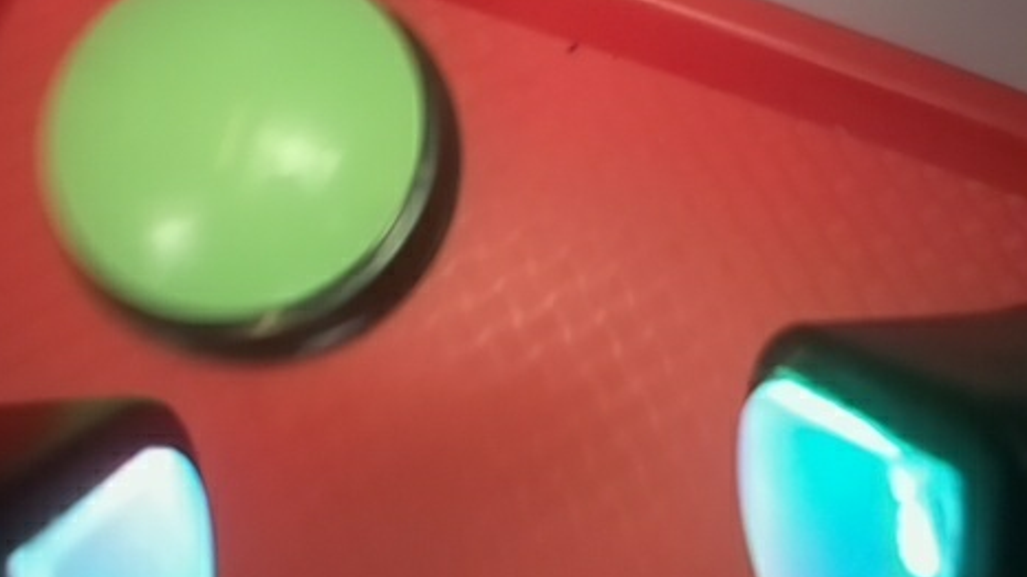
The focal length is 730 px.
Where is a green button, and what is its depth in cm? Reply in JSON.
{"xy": [236, 126], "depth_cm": 12.9}
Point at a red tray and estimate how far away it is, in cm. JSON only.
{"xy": [470, 501], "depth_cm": 14.9}
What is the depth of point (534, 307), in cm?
15.9
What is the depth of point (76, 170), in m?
0.13
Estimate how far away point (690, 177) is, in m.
0.17
